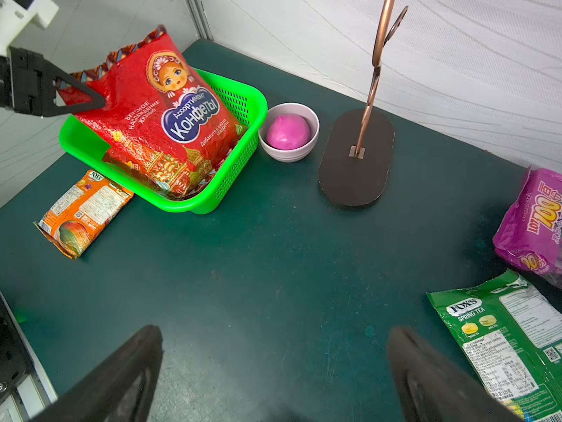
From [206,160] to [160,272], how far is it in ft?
0.669

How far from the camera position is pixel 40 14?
25.1cm

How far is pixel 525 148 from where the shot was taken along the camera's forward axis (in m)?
0.431

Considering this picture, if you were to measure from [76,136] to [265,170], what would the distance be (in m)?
0.386

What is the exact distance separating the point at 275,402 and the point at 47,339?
38.4 cm

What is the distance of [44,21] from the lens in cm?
25.6

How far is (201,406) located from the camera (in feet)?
1.063

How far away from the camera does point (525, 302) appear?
0.327m

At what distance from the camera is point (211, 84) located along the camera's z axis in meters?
0.487

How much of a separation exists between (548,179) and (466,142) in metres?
0.148

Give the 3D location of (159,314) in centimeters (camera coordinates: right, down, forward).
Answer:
(-19.9, 15.7, 38.1)

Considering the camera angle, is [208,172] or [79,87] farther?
[208,172]

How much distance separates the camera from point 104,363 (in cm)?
7.0

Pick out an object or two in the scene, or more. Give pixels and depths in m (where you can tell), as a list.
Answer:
- bright green plastic basket (203, 208)
- big shiny red candy bag (163, 110): 0.391 m

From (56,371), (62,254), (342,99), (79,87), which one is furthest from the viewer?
(342,99)

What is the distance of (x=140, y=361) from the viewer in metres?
0.081

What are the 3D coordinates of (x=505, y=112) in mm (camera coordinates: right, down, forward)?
(379, -156, 417)

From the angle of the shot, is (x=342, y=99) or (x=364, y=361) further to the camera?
(x=342, y=99)
